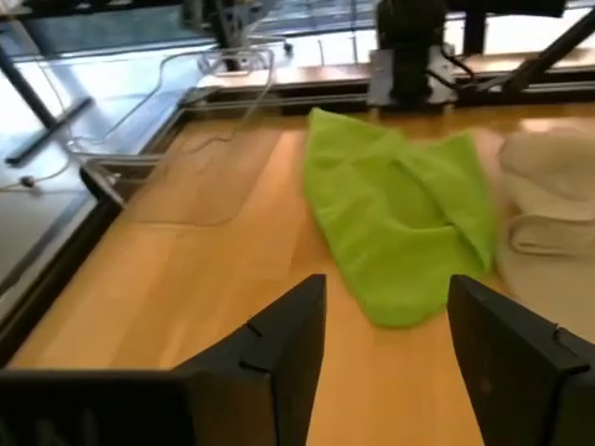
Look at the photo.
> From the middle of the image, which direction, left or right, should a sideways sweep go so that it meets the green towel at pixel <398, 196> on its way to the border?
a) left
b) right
b
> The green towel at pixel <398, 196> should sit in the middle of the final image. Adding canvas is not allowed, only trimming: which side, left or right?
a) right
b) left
b
